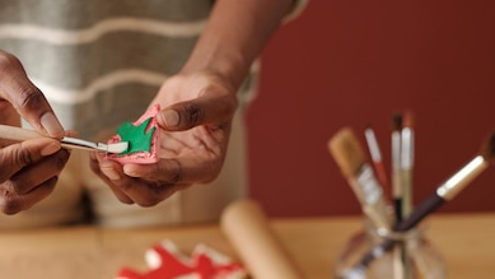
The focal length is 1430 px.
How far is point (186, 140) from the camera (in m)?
0.953
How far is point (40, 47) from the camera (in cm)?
105.5
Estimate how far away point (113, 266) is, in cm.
109.5
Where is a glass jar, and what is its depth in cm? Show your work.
Pixel: (390, 274)
Edge pixels: (335, 271), (446, 277)
Size in pixels = √((446 − 335)² + (277 − 271)²) = 111 px
Real size ≈ 8.1 cm
Depth = focal length × real size / size in pixels = 1430 × 8.1 / 111 = 104.4 cm
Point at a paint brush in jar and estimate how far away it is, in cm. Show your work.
Pixel: (360, 177)
Edge pixels: (337, 133), (387, 228)
Size in pixels = √((387 − 337)² + (228 − 133)²) = 107 px
Real size ≈ 7.7 cm
Depth = focal length × real size / size in pixels = 1430 × 7.7 / 107 = 102.9 cm
